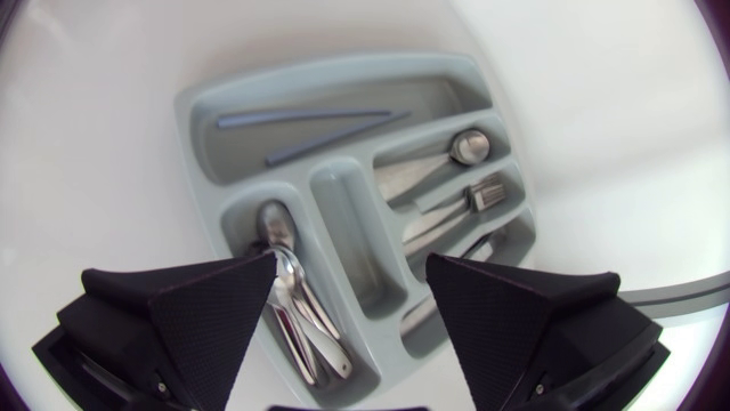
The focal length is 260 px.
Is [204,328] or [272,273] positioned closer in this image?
[204,328]

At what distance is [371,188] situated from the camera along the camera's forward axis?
0.188 m

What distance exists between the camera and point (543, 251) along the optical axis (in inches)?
21.75

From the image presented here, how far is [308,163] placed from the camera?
173mm

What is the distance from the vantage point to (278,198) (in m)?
0.168

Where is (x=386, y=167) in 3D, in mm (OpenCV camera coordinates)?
(30, -24, 249)

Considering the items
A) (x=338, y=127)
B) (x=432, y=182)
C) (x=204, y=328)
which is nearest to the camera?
(x=204, y=328)

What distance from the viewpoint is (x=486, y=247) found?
30.8 centimetres

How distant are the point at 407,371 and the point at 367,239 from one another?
0.123 m

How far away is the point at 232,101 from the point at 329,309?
0.175 metres

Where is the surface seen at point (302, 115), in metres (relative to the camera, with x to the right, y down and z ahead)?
(-0.046, -0.068, 0.221)

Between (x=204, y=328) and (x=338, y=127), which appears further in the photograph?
(x=338, y=127)

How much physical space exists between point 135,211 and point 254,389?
171 mm

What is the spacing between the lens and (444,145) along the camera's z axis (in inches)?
11.65

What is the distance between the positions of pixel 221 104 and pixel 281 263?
128 mm

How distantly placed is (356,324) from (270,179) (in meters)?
0.116

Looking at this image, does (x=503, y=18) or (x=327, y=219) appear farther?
(x=503, y=18)

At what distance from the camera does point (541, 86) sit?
1.331 feet

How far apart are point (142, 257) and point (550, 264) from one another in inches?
32.13

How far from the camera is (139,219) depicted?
5.67 inches

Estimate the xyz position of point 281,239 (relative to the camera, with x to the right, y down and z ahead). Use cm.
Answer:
(-5.0, 3.2, 16.9)

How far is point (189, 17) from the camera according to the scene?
0.593 ft

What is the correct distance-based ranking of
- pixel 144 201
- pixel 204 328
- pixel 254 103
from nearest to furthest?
pixel 204 328 < pixel 144 201 < pixel 254 103
